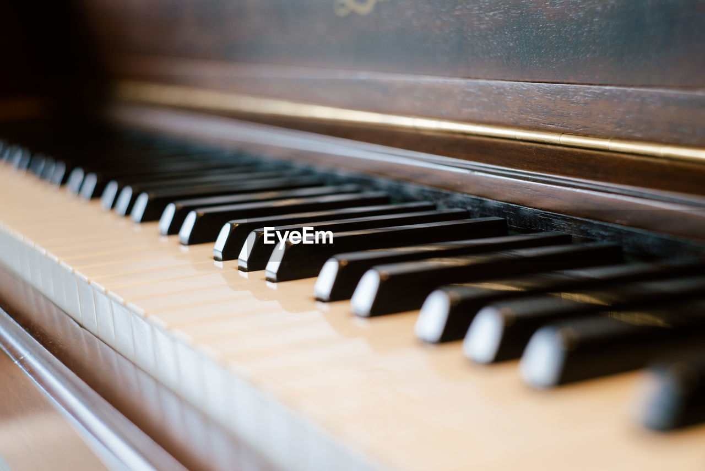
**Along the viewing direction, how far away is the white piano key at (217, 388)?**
Approx. 12 inches.

